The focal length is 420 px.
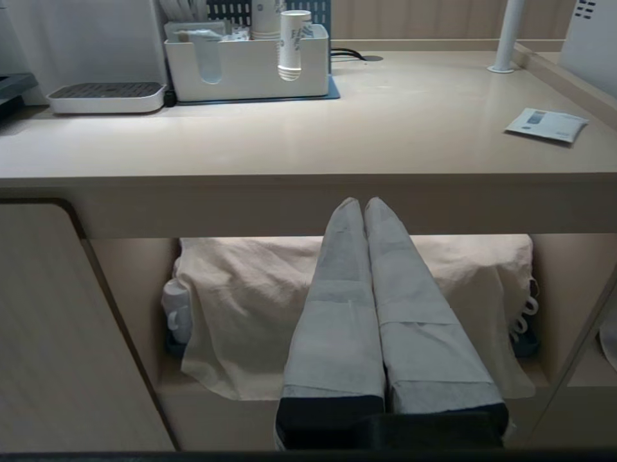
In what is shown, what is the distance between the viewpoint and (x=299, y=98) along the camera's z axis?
0.784 m

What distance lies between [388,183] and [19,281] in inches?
22.76

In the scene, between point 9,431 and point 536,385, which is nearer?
point 536,385

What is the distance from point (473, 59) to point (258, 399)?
931 mm

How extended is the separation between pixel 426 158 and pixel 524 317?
502 mm

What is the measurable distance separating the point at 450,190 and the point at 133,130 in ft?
1.623

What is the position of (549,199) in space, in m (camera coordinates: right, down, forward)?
(0.325, -0.043, 0.550)

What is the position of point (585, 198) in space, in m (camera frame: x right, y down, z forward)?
(0.375, -0.044, 0.550)

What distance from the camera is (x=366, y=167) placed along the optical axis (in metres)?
0.548

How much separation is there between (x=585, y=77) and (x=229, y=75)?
0.677 metres

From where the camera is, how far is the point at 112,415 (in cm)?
88.8

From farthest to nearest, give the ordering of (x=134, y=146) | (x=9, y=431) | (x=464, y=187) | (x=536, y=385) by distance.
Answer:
(x=9, y=431) → (x=536, y=385) → (x=134, y=146) → (x=464, y=187)

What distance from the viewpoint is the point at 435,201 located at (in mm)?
554

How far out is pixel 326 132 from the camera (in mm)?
651

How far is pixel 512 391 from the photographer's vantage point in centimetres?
82.4

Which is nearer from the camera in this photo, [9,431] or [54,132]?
[54,132]

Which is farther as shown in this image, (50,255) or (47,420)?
(47,420)

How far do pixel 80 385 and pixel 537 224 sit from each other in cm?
86.1

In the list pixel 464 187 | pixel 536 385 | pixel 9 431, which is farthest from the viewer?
pixel 9 431

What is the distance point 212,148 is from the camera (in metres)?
0.612

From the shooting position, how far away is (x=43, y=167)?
1.906 feet

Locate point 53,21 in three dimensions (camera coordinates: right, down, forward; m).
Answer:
(-0.436, -0.360, 0.735)

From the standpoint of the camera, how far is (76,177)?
0.553 meters
